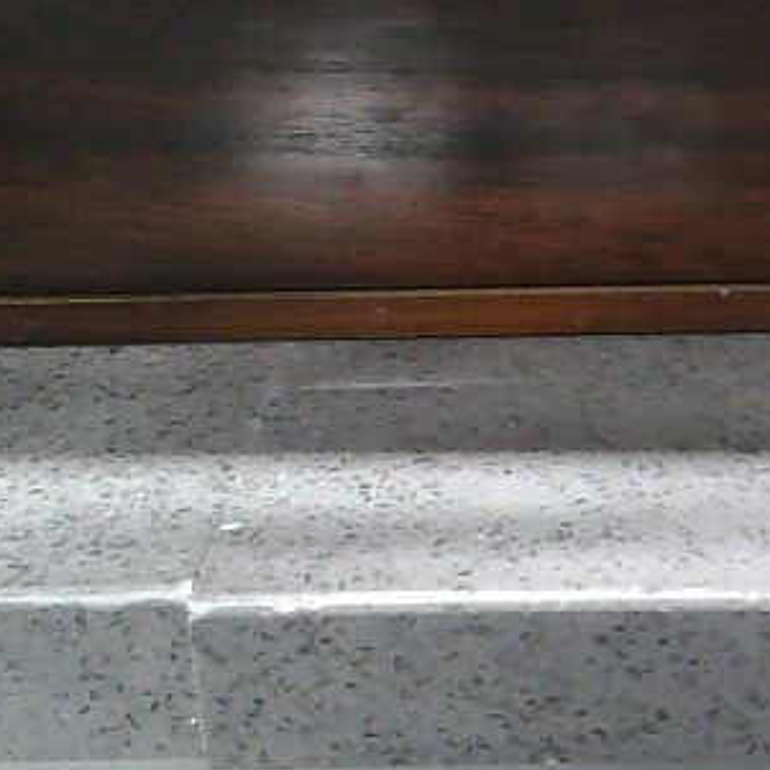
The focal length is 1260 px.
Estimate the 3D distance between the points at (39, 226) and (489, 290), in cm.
12.1
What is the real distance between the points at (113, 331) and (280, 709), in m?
0.140
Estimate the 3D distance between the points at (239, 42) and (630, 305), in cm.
12.3
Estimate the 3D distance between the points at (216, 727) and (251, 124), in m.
0.155
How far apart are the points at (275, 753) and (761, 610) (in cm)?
9.9
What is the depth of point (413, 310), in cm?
34.6
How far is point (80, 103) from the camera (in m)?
0.322
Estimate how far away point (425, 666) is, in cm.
24.2
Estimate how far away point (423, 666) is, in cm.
24.2
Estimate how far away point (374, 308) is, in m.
0.345
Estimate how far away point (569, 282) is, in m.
0.344
